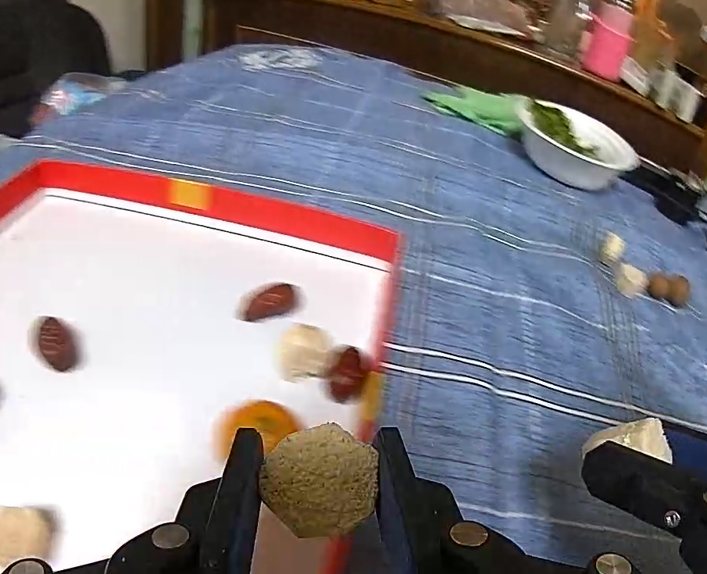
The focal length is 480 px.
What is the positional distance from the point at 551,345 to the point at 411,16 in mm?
800

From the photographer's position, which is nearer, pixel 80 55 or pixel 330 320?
pixel 330 320

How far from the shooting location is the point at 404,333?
0.26m

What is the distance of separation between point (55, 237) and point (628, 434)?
320 mm

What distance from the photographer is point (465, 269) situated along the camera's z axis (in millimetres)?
317

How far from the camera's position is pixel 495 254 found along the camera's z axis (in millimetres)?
340

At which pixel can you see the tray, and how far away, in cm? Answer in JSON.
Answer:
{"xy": [386, 267], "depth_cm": 29.1}

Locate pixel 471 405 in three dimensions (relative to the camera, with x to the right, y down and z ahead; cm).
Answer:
(5.9, 5.7, 22.6)

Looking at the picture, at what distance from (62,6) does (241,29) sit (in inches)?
19.26

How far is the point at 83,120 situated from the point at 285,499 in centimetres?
43.6

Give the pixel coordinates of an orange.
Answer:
(261, 422)

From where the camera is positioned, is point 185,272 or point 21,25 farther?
point 21,25

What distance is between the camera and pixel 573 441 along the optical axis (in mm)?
220

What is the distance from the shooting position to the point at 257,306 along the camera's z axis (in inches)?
9.19

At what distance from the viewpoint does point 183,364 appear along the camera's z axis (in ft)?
0.68

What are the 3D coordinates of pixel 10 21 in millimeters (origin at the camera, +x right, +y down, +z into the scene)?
(-802, -674, 813)

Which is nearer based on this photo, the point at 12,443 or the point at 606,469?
the point at 606,469

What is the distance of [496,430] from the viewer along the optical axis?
0.713 ft

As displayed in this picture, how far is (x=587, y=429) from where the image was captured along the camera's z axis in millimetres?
227
